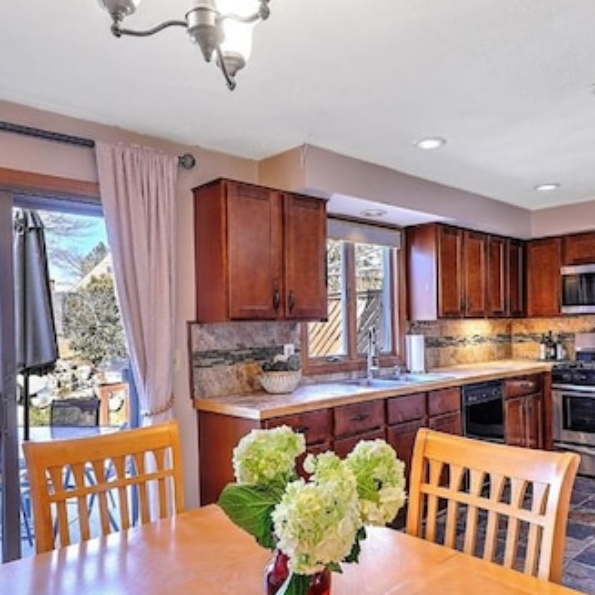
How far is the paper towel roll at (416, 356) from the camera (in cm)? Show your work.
Edge pixels: (415, 333), (416, 373)
Physical size ≈ 31.2 cm
Apparent size = sqrt((416 - 415)^2 + (373 - 333)^2) = 40 px
Focal length ≈ 560 px
Depth = focal length * physical size / apparent size = 560 * 31.2 / 40 = 436.8 cm
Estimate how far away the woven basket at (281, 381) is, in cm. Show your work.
Edge pixels: (257, 378), (300, 378)
Physical size ≈ 24.9 cm
Apparent size = 300 - 257 = 43 px
Depth = focal length * physical size / apparent size = 560 * 24.9 / 43 = 324.3 cm
